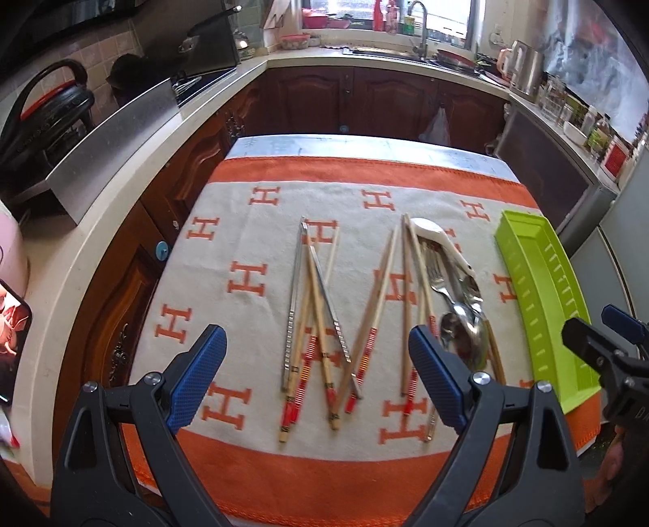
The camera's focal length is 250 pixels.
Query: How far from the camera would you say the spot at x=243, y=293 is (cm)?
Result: Roughly 28.0 centimetres.
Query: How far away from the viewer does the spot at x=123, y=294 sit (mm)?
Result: Roughly 307 millimetres.
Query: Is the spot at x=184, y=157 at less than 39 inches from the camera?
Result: Yes.
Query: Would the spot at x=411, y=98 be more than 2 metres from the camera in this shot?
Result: No.
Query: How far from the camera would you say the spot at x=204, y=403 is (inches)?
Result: Roughly 7.9 inches.
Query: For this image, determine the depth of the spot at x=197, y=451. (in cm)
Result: Roughly 16.9 centimetres.
